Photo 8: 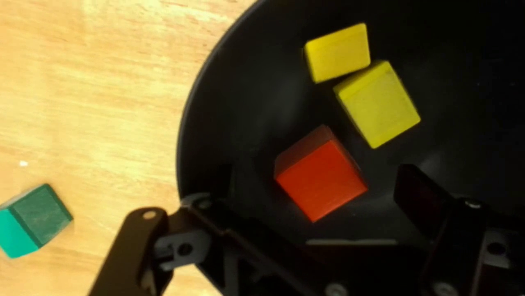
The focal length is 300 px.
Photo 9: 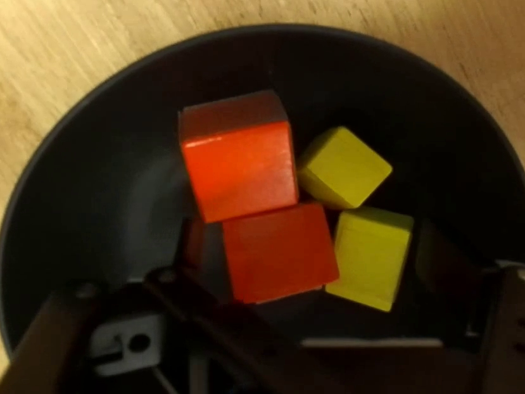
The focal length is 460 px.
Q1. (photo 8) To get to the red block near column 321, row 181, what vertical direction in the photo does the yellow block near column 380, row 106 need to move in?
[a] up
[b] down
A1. b

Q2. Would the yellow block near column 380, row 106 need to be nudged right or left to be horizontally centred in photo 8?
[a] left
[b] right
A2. a

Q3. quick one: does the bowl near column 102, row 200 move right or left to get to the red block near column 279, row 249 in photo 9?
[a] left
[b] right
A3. b

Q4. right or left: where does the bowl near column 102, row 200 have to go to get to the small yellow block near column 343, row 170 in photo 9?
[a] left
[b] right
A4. b

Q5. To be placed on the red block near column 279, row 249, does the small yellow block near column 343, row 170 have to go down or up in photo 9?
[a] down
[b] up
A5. a

